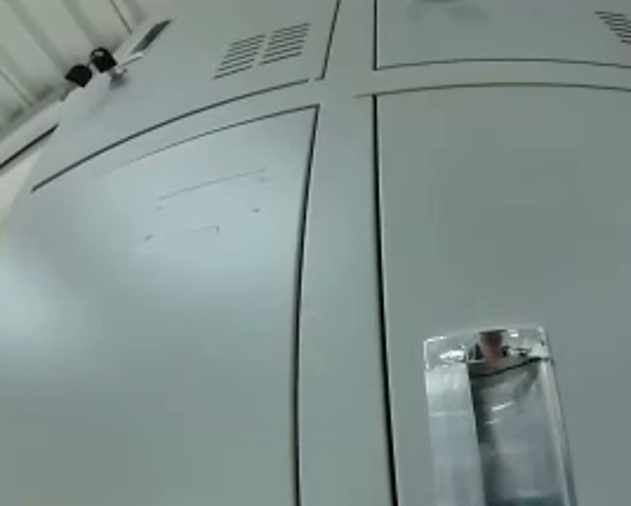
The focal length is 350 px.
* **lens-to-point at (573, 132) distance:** 148 mm
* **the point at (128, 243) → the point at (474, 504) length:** 200 mm
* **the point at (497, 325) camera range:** 105 mm
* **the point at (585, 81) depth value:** 172 mm
